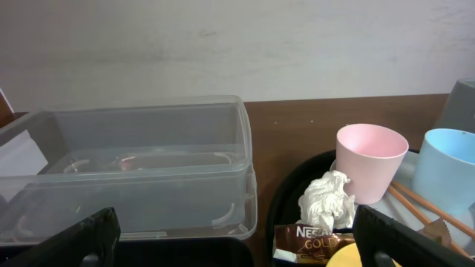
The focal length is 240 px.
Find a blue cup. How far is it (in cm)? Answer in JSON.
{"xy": [444, 176], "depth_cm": 27.1}
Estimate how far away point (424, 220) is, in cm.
27.7
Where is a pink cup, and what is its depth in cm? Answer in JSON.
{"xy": [372, 147], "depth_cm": 32.1}
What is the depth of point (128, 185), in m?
0.245
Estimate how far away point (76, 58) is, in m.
0.558
